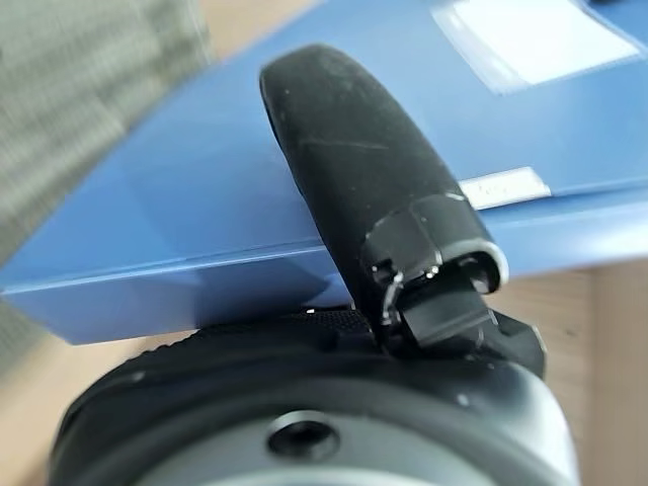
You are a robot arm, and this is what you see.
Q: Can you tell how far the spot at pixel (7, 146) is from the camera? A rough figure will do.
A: 19 inches.
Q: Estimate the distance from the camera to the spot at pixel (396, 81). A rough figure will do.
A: 5 inches.
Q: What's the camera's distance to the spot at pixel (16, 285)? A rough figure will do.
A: 3 inches.
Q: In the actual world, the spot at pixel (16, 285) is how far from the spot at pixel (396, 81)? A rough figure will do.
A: 6 inches.
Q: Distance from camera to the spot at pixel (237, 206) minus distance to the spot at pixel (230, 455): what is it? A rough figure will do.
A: 2 inches.
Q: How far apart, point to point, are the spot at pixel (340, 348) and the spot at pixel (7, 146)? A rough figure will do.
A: 27 inches.
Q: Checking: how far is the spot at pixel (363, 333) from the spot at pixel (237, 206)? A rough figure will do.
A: 2 inches.
